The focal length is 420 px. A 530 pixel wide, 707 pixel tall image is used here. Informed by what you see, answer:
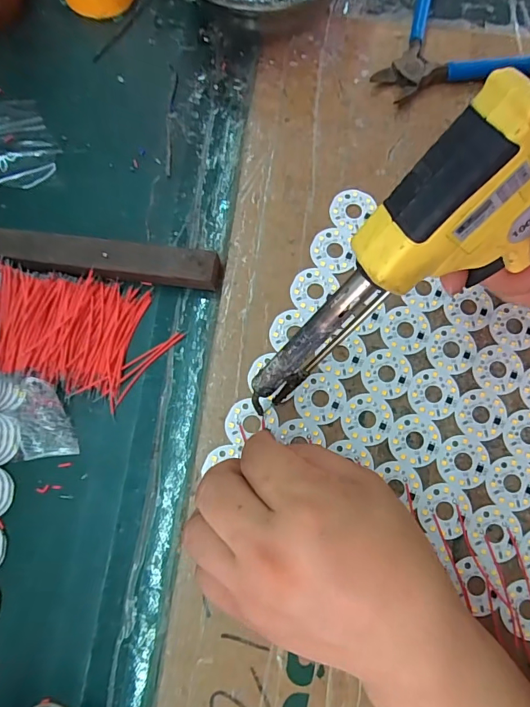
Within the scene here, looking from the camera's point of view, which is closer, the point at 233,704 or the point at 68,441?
the point at 233,704

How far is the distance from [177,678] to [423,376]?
0.712 feet

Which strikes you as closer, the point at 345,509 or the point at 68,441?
the point at 345,509

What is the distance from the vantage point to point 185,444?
0.26 meters

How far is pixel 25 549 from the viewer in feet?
0.82

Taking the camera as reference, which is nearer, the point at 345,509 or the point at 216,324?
the point at 345,509

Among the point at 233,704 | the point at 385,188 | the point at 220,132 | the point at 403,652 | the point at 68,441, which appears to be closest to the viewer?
the point at 403,652

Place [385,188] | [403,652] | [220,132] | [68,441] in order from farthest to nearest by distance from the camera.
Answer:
1. [220,132]
2. [385,188]
3. [68,441]
4. [403,652]

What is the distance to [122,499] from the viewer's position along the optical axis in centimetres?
25.1

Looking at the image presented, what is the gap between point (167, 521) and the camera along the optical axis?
24.4cm

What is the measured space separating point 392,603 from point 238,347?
6.55 inches

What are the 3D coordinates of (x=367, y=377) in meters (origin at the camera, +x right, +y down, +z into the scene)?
(0.063, 0.016, 0.252)

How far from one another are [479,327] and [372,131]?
155 millimetres

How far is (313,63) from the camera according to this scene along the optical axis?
1.064ft

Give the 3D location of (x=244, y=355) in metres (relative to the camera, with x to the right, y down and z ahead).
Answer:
(-0.011, 0.003, 0.265)

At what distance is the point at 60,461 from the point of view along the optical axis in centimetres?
26.0

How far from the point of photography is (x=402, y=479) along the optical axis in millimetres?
232

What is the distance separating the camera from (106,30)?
13.95 inches

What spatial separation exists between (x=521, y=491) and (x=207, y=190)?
277 mm

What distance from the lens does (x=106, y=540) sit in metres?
0.25

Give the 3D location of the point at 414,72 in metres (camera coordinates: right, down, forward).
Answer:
(0.105, -0.190, 0.303)

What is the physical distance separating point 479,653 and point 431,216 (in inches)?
6.88

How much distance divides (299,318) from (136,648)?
0.688ft
